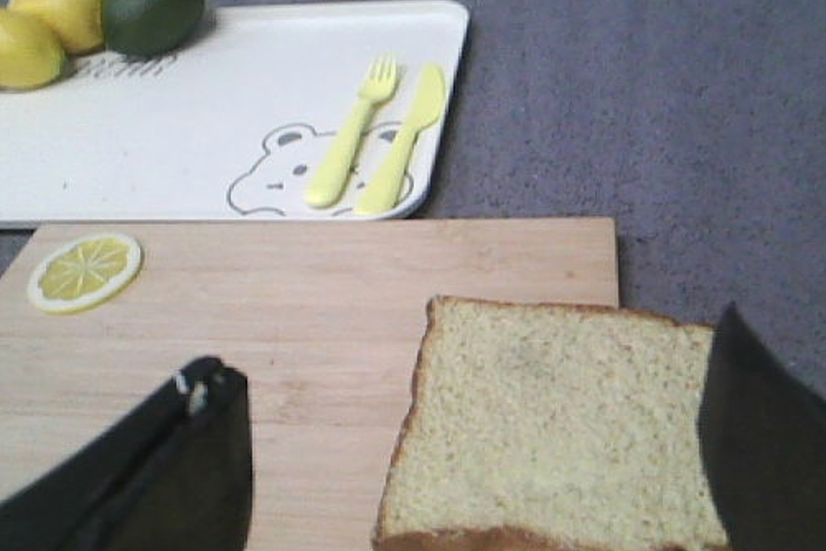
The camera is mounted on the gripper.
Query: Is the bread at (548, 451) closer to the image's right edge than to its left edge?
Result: yes
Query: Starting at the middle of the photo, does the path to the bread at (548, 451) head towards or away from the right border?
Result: towards
